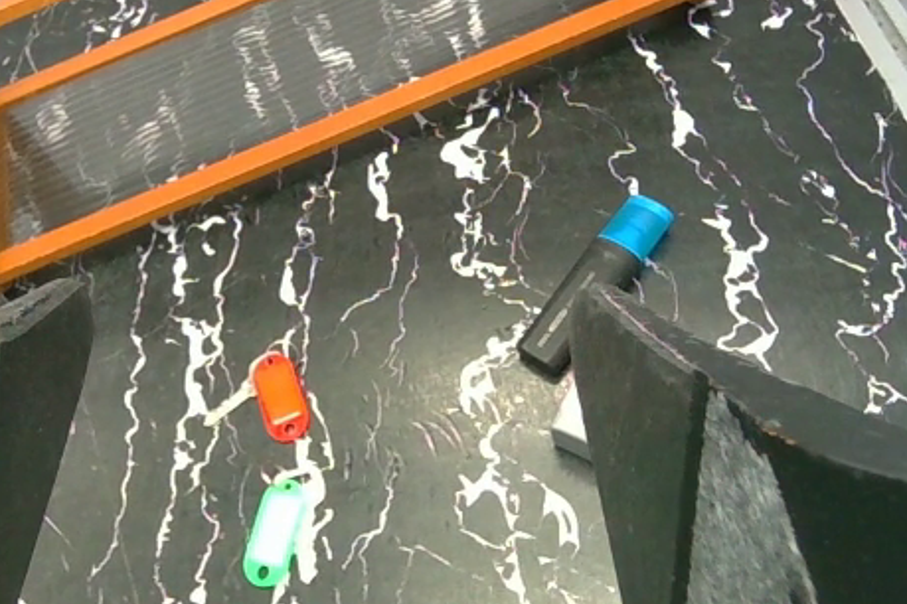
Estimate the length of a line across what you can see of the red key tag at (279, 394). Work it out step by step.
True span ≈ 4.9 cm
Edge pixels: (266, 354), (295, 440)
Span in the image = √((295 − 266)² + (440 − 354)²) = 91 px
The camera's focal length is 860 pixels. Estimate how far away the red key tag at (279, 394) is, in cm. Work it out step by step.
Distance from the camera = focal length × true span ÷ span in the image = 860 × 4.9 ÷ 91 = 46.3 cm
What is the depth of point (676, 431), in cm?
9.9
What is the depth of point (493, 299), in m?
0.449
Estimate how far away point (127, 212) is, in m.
0.523
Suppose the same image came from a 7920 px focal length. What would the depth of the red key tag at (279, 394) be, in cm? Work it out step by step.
Distance from the camera = focal length × true span ÷ span in the image = 7920 × 4.9 ÷ 91 = 426.5 cm
